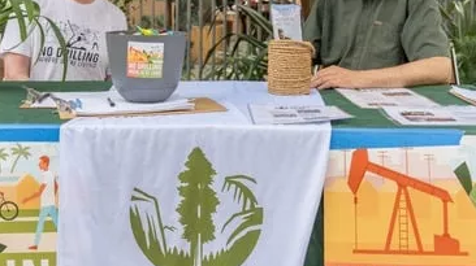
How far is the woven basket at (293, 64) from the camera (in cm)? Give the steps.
Edges: (290, 39), (290, 95)
Physical size ≈ 16.7 cm
Size in pixels = 95 − 39 = 56 px
Focal length ≈ 920 px
Distance from the camera = focal length × physical size / size in pixels = 920 × 16.7 / 56 = 274.4 cm
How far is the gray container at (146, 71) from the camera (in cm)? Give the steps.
Edges: (108, 66), (183, 66)
Physical size ≈ 20.2 cm
Size in pixels = 183 − 108 = 75 px
Distance from the camera = focal length × physical size / size in pixels = 920 × 20.2 / 75 = 247.8 cm
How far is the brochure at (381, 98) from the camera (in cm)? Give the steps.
Edges: (335, 89), (439, 104)
Physical size ≈ 30.5 cm
Size in pixels = √((439 − 335)² + (104 − 89)²) = 105 px
Distance from the camera = focal length × physical size / size in pixels = 920 × 30.5 / 105 = 267.2 cm
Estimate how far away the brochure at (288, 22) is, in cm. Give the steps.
Edges: (286, 3), (286, 38)
Physical size ≈ 10.4 cm
Size in pixels = 38 − 3 = 35 px
Distance from the camera = focal length × physical size / size in pixels = 920 × 10.4 / 35 = 273.4 cm
